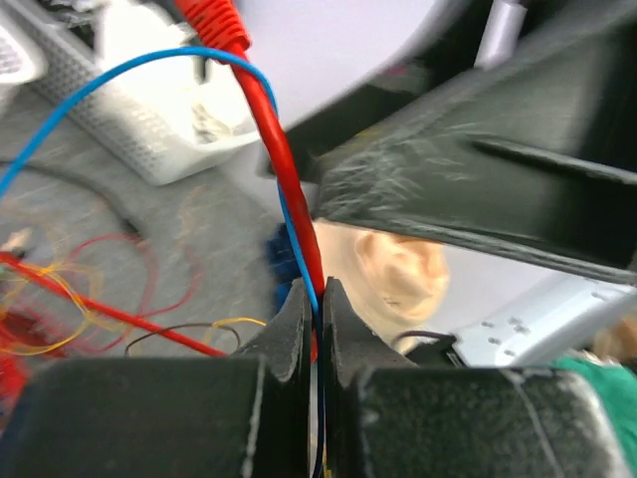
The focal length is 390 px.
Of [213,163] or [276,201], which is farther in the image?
[276,201]

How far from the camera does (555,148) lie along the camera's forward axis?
0.092 m

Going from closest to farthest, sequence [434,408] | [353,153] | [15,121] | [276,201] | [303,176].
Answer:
[434,408]
[353,153]
[303,176]
[15,121]
[276,201]

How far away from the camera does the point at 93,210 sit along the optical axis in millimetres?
436

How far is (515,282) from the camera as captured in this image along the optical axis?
2.241 ft

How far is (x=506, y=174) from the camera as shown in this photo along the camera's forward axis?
90 mm

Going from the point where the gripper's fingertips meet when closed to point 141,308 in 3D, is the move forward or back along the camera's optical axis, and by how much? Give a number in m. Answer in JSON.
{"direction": "forward", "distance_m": 0.240}

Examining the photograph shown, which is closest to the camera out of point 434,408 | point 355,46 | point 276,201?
point 434,408

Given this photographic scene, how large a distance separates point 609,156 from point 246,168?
66.5cm

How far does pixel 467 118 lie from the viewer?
0.084 metres

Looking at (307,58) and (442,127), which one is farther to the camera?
(307,58)

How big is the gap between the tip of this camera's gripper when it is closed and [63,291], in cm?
30.9

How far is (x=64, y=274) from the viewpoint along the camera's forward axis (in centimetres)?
36.1

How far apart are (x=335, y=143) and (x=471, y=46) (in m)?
0.067

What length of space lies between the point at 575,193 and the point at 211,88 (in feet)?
1.898

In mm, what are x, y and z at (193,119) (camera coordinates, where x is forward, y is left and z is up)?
(569, 191, 178)

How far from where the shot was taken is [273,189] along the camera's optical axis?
0.718 metres

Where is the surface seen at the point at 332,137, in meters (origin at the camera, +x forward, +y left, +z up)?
(0.138, -0.003, 0.036)

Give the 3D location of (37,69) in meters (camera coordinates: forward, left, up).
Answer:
(0.409, 0.303, 0.181)

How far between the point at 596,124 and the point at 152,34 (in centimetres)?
57.0

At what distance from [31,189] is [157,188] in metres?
0.156

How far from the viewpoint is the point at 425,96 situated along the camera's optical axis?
148 millimetres

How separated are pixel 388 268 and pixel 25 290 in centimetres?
39.6

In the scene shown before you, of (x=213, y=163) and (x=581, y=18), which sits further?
(x=213, y=163)

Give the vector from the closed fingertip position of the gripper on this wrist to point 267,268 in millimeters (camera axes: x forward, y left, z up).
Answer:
(421, 81, -22)

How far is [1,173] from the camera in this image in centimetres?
39.5

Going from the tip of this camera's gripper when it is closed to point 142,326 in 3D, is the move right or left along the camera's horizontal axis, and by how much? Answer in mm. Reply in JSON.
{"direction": "left", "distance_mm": 174}
